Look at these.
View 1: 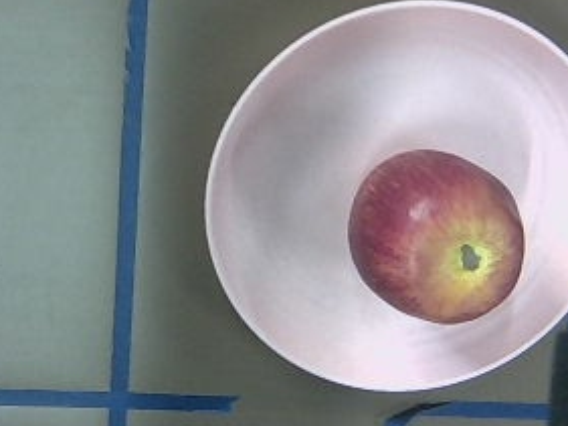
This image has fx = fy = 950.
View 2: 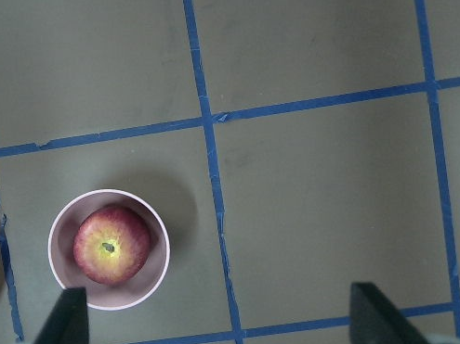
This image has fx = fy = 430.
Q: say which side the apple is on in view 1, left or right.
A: right
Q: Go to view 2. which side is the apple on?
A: left
